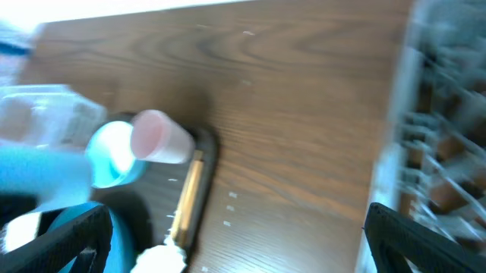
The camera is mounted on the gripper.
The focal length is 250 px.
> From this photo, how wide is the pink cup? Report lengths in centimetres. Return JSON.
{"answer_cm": 9.5}
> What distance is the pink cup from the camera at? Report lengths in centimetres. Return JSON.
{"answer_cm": 36.3}
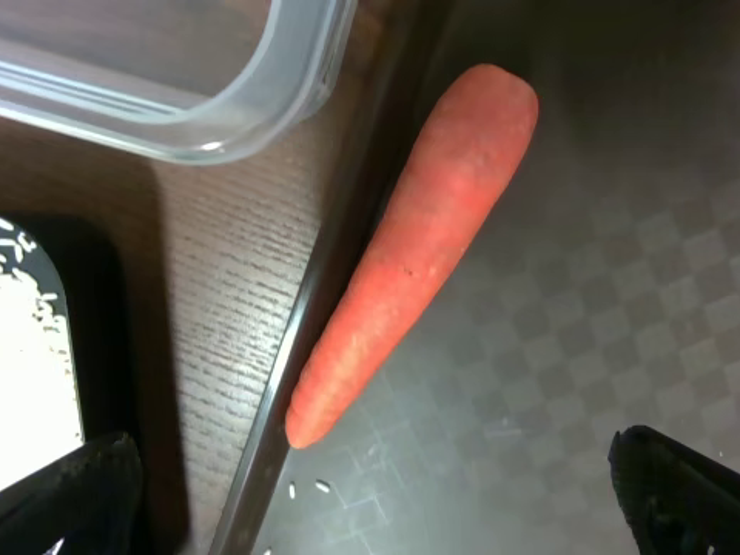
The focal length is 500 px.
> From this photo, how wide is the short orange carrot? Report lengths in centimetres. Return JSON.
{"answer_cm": 2.5}
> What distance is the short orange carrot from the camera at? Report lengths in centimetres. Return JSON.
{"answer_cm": 13.6}
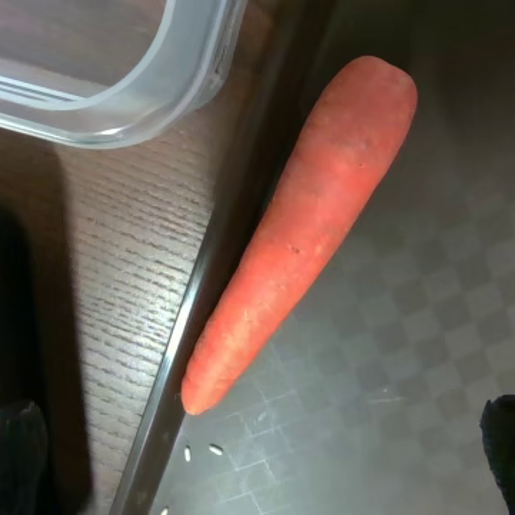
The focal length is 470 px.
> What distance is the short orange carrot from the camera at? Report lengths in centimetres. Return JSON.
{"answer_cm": 13.5}
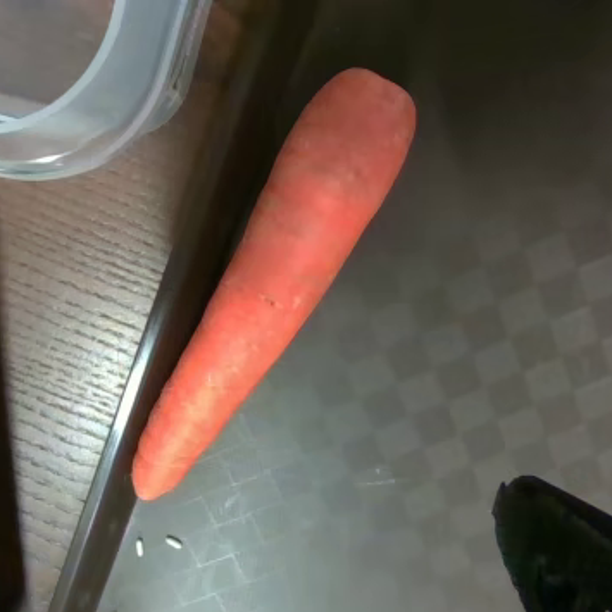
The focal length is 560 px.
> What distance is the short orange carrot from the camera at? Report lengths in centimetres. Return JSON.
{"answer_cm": 13.5}
